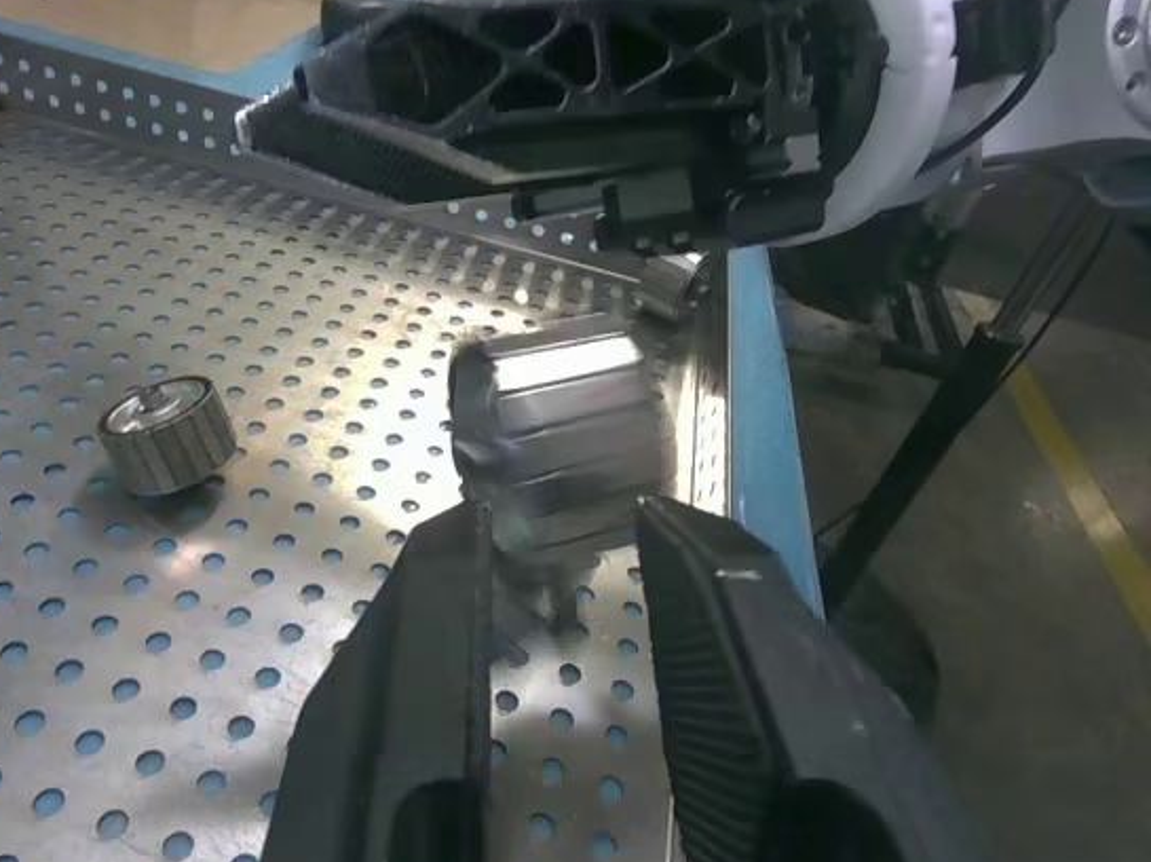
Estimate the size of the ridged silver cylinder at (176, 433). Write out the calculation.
Physical size ≈ 3.3 cm
Edges: (112, 461), (226, 412)
Size in the image = √((226 − 112)² + (461 − 412)²) = 124 px
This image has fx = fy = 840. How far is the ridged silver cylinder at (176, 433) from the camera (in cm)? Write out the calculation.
Distance from the camera = focal length × physical size / size in the image = 840 × 3.3 / 124 = 22.4 cm
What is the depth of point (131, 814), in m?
0.170
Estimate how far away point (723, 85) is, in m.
0.127
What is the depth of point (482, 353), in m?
0.144
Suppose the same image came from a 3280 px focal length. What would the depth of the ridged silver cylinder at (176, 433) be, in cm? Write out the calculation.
Distance from the camera = focal length × physical size / size in the image = 3280 × 3.3 / 124 = 87.3 cm
